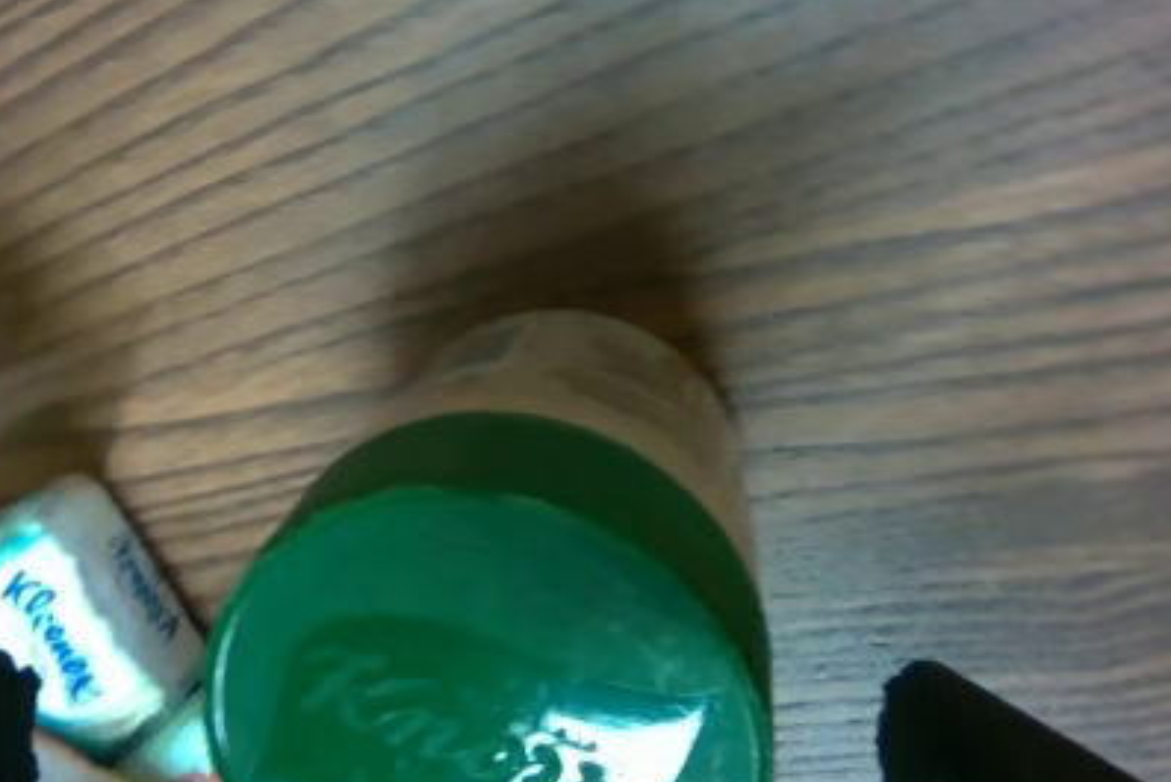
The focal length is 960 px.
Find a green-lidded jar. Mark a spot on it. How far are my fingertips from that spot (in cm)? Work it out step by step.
Where the fingertips would meet: at (479, 707), depth ≈ 9.5 cm
Green-lidded jar: at (494, 650), depth ≈ 9.9 cm
Ahead = object depth - fingertip depth = 9.9 - 9.5 = 0.4 cm
Right of the fingertips ≈ 0.2 cm
Down from the fingertips ≈ -0.4 cm
Distance = √(ahead² + right² + down²) = √(0.4² + 0.2² + (-0.4)²) = 0.6 cm
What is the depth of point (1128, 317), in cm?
15.7
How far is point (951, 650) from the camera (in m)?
0.179
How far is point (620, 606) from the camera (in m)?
0.097
